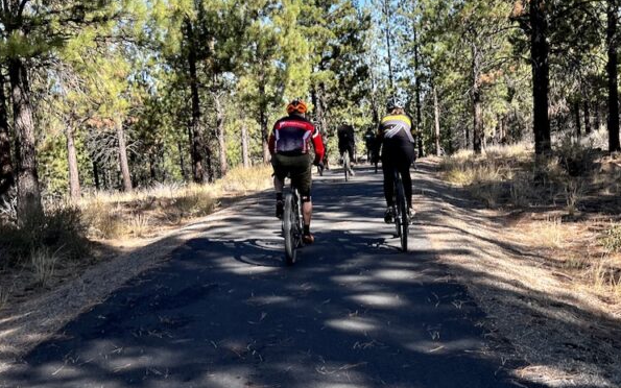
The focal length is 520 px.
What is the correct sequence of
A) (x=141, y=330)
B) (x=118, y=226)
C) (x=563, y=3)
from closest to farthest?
(x=141, y=330)
(x=118, y=226)
(x=563, y=3)

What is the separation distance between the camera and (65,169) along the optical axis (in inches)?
1972

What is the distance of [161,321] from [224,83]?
62.9 ft

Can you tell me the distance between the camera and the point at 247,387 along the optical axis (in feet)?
11.4

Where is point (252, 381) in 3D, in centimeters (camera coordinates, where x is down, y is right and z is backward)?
(122, -37, -354)

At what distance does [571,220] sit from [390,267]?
16.2 feet

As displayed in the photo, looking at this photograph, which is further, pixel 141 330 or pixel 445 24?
pixel 445 24

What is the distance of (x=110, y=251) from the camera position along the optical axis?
9333 mm

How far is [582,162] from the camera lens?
44.4ft

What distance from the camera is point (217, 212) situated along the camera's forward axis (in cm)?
1287

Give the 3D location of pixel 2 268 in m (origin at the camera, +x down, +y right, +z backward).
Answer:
(1.02, -4.28, -7.70)

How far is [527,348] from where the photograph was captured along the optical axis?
3681 millimetres

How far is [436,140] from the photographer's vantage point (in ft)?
121

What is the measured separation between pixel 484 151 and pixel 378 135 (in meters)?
20.1

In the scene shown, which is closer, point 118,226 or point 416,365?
point 416,365

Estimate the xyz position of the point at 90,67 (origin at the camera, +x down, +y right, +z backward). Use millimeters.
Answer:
(-2523, -4306, -10444)

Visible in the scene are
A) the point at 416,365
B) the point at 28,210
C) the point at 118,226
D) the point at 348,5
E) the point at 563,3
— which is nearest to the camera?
the point at 416,365

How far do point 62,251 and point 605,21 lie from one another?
16449mm

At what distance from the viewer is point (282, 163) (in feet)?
22.6

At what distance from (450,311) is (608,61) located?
57.5 ft

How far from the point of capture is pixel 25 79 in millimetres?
11013

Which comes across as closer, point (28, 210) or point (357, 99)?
point (28, 210)

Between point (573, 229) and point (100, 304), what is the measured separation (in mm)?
7266
